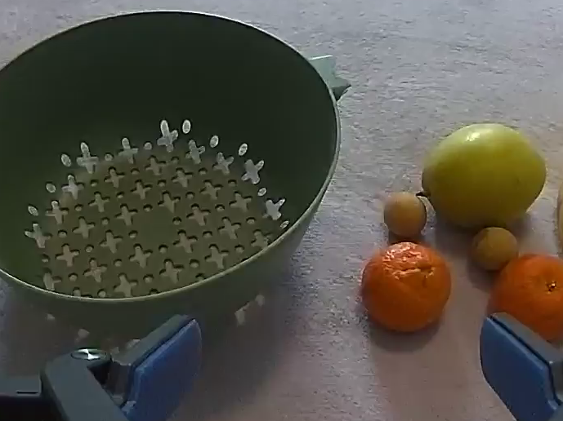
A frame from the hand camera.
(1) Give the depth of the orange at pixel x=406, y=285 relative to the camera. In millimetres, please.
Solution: 294 millimetres
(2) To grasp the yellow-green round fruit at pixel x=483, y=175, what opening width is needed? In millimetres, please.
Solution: 67 millimetres
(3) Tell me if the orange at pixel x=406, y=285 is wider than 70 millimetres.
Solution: No
